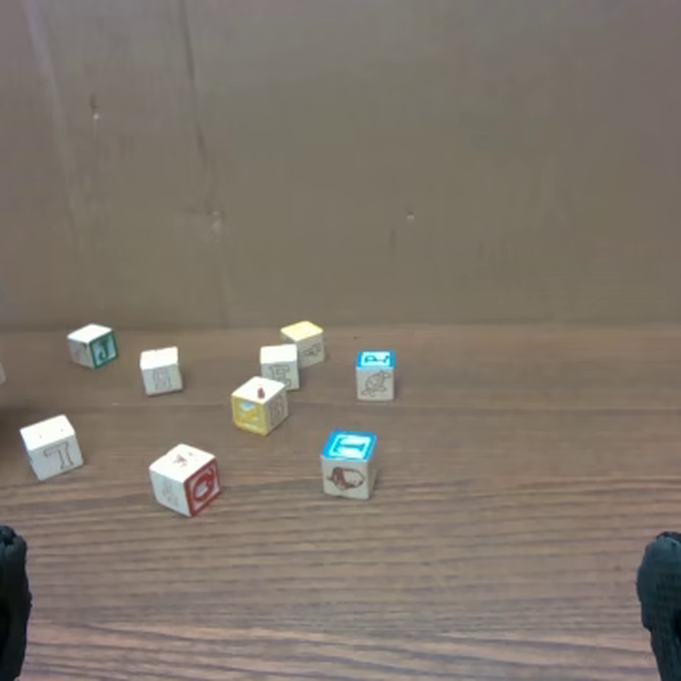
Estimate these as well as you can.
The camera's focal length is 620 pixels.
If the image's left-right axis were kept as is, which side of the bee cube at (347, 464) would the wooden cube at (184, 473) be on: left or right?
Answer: Left
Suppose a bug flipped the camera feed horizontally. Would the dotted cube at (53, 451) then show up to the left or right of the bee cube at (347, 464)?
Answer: Right
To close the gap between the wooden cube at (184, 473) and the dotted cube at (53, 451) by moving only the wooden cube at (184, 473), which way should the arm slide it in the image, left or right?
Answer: Left
